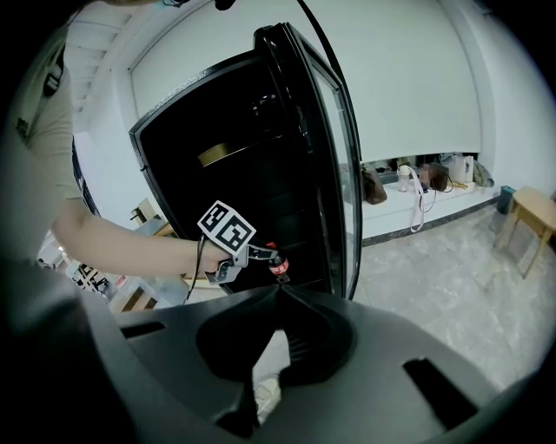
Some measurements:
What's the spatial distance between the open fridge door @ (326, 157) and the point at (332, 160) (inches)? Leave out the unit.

0.4

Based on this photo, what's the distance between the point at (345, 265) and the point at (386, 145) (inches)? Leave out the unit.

40.2

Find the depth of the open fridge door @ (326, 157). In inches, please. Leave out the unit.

7.5

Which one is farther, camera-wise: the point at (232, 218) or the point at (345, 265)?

point at (345, 265)

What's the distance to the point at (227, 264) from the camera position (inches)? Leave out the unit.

10.1

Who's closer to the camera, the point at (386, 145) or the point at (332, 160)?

point at (332, 160)

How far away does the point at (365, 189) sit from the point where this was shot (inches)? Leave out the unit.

31.5

